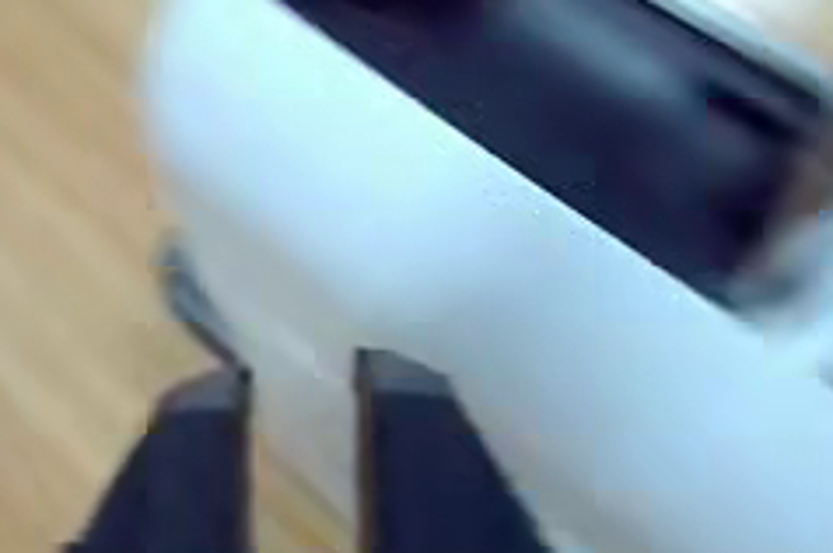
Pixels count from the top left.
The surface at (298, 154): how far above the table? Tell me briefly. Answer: It's 0.201 metres up.
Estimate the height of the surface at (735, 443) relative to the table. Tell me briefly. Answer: Its height is 0.206 metres.
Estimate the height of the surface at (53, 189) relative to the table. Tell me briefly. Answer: It's 0.000 metres up.
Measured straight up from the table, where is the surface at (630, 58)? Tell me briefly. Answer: Its height is 0.219 metres.
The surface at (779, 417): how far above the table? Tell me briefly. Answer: Its height is 0.212 metres.
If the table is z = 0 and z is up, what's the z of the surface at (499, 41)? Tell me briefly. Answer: Its height is 0.219 metres.
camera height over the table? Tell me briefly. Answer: The camera is at 0.379 metres.
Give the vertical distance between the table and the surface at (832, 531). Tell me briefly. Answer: Its height is 0.204 metres.
